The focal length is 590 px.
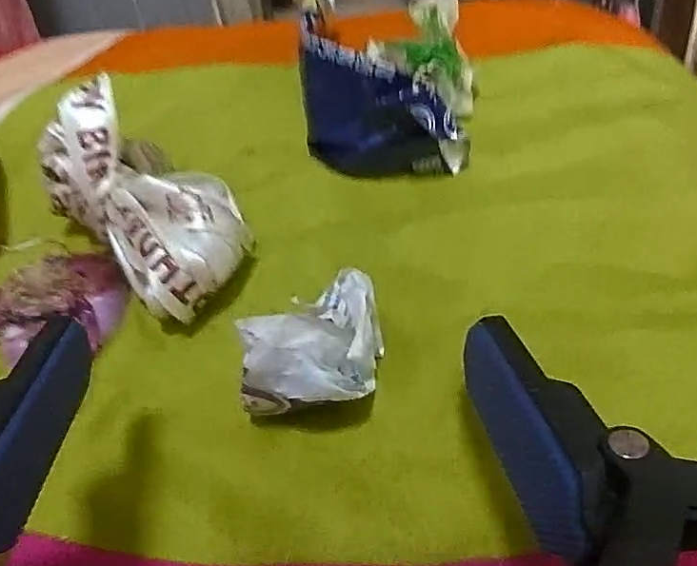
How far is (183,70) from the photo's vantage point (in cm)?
25.6

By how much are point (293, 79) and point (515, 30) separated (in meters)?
0.112

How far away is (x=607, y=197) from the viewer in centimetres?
17.8

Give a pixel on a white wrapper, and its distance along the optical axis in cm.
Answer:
(309, 352), 13.1 cm

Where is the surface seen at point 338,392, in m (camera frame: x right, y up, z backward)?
(-0.002, -0.025, -0.132)

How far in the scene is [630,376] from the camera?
135 millimetres

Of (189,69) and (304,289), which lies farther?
(189,69)

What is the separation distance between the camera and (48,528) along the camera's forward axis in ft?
0.400

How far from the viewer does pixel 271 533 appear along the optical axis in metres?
0.124

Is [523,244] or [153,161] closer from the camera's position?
[523,244]

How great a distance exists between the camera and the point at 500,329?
0.114 meters

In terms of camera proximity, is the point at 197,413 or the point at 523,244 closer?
the point at 197,413

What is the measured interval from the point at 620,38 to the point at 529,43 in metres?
0.049

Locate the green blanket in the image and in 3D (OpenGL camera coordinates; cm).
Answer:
(611, 198), at (8.7, 2.4, -17.7)

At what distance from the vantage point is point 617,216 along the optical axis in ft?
0.564

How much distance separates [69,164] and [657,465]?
18.9 cm

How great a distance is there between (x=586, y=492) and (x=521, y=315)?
0.276ft

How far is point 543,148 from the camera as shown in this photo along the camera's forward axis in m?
0.199

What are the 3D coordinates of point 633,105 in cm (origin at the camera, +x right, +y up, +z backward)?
(11.7, 6.5, -20.8)
